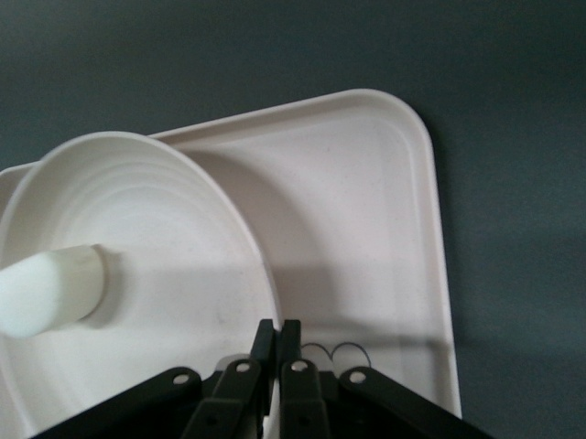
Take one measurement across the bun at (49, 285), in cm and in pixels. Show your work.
True size ≈ 4.1 cm
Opposite edges: (43, 253), (58, 327)
Apparent size = √((58 - 43)² + (327 - 253)²) = 76 px
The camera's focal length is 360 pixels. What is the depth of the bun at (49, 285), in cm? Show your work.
Depth = focal length · true size / apparent size = 360 · 4.1 / 76 = 19.4 cm
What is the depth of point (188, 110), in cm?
20.9
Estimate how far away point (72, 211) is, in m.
0.207
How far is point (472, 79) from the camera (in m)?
0.160
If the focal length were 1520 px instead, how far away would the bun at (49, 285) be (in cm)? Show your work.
Depth = focal length · true size / apparent size = 1520 · 4.1 / 76 = 82.0 cm
